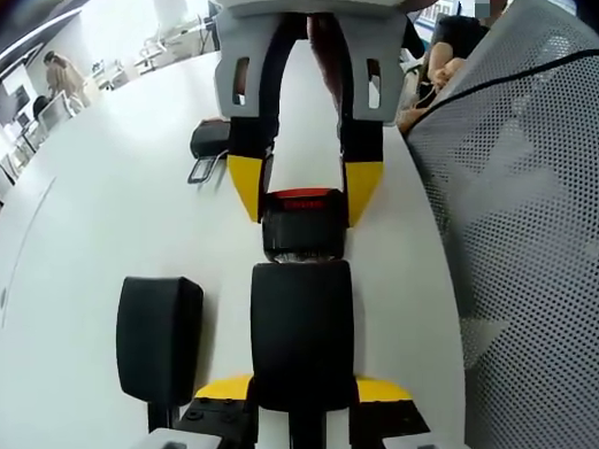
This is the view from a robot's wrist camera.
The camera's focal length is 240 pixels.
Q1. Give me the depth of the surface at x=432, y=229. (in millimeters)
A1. 165 millimeters from the camera.

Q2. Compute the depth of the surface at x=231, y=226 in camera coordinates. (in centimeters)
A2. The camera is 17.1 centimeters from the surface at x=231, y=226.

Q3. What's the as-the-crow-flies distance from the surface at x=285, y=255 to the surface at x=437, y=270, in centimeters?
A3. The distance is about 10.3 centimeters.

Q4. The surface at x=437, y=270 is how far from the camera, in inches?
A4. Roughly 5.8 inches.

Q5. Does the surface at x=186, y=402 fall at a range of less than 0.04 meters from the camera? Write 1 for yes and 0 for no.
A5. 0

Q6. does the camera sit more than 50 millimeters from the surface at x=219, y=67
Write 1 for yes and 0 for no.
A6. 1

